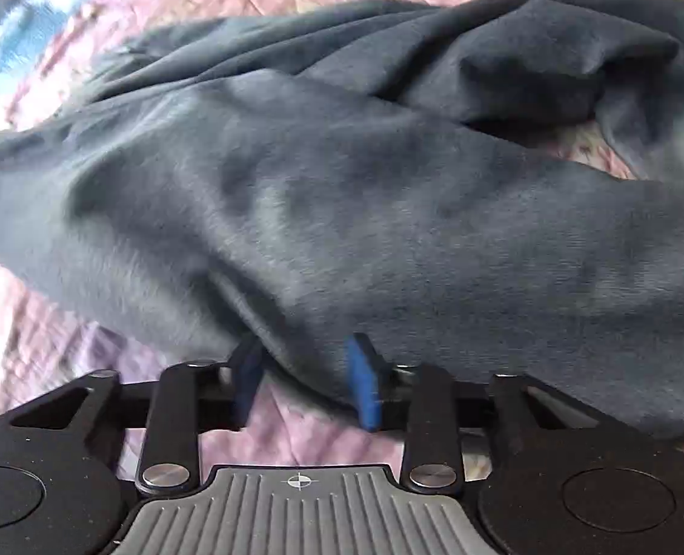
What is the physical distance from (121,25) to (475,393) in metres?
0.620

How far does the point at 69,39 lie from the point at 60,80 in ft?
0.334

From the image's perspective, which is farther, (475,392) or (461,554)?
(475,392)

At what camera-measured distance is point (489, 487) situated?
5.7cm

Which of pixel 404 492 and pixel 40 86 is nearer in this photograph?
pixel 404 492

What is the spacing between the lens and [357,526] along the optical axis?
0.050 metres

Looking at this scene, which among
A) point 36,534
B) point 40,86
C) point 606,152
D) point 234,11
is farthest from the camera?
point 40,86

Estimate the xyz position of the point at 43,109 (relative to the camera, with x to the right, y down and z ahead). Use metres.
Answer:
(-0.386, -0.216, 0.465)

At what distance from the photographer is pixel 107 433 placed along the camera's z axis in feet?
0.233

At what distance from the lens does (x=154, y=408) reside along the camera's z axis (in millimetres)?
76

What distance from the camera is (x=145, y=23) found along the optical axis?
460 millimetres

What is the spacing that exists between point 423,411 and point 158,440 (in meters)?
0.046

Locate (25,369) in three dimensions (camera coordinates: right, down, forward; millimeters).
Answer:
(-275, 86, 320)

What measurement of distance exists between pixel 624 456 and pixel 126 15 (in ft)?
2.174

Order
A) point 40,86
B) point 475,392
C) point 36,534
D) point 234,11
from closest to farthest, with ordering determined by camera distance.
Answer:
point 36,534 → point 475,392 → point 234,11 → point 40,86

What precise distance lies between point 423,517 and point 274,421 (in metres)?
0.201

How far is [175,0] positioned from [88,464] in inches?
22.57

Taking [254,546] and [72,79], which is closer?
[254,546]

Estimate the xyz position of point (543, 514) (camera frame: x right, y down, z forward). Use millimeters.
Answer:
(27, 32, 50)

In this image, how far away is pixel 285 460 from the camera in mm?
232

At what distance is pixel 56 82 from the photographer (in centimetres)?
48.0

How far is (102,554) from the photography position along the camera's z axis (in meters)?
0.041

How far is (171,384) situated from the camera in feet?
0.277
